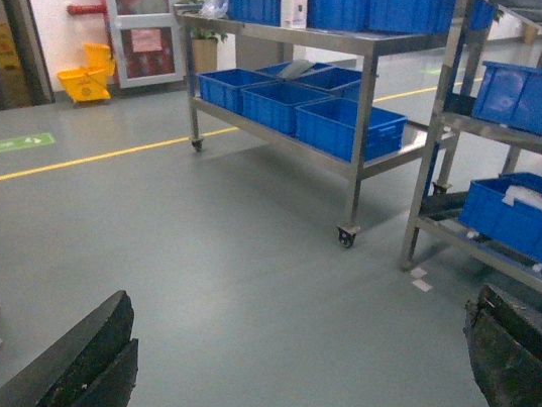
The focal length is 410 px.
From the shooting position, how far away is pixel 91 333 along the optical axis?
0.080 m

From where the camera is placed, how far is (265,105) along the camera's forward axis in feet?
6.865

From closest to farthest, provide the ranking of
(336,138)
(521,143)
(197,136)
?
(521,143) → (336,138) → (197,136)

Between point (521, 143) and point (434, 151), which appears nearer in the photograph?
point (521, 143)

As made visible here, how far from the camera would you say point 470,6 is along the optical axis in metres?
1.255

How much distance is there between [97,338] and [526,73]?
1438mm

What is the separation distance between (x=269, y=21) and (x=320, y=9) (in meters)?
0.271

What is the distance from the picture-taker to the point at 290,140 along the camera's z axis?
196.6cm

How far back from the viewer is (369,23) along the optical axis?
1822 millimetres

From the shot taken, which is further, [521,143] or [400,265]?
[400,265]

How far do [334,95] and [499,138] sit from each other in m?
1.131

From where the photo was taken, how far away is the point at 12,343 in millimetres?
1332

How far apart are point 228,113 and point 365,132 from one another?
98.6 cm

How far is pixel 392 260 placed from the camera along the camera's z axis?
1774mm

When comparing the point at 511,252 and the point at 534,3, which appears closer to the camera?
the point at 534,3

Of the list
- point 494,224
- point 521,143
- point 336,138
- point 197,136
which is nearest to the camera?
point 521,143

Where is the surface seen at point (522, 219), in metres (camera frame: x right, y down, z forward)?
(0.847, 0.055, 1.381)

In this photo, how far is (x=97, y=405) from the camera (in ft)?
0.263

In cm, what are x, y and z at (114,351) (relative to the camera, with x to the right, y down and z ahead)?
(-3.5, 3.3, 8.9)

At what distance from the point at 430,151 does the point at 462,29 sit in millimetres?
402

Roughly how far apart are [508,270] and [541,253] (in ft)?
0.417

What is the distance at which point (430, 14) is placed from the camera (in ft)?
5.224

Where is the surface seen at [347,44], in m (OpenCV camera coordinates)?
(0.286, -0.595, 1.552)
